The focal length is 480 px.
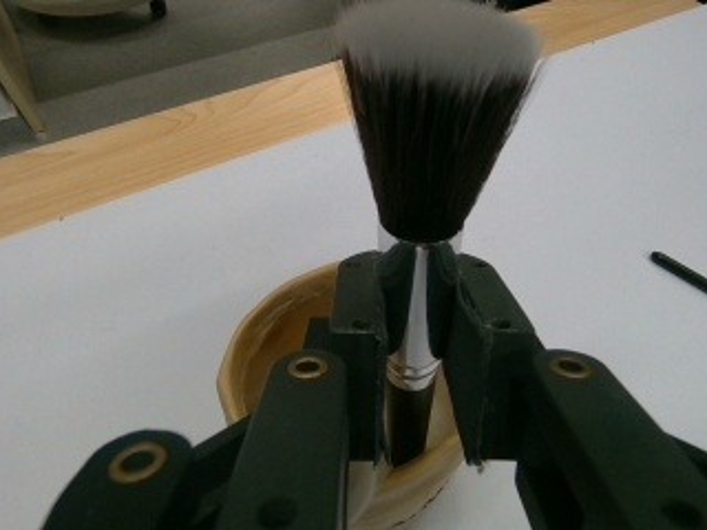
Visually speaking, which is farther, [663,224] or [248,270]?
[663,224]

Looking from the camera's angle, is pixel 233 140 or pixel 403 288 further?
pixel 233 140

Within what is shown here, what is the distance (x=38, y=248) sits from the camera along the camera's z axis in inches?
9.77

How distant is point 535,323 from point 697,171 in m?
0.167

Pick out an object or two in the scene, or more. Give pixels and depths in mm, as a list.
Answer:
- brush (429, 166): 70 mm

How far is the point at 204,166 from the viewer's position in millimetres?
314

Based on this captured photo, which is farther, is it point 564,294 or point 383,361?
point 564,294

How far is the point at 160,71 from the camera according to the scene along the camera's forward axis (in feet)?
4.639

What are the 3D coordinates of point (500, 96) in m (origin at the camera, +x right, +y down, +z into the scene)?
(0.020, -0.023, 0.064)

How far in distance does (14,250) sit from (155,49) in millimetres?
1461

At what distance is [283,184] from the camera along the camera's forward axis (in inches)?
10.95

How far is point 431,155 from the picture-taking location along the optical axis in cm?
6.9

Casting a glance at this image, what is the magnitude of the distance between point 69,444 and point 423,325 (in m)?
0.173

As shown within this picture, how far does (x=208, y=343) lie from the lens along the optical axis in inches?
8.58

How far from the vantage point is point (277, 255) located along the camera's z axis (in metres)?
0.248

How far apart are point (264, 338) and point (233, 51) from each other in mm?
1546

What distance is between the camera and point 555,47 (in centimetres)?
40.8

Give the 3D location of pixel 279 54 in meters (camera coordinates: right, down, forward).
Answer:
(-0.228, -0.651, 1.480)
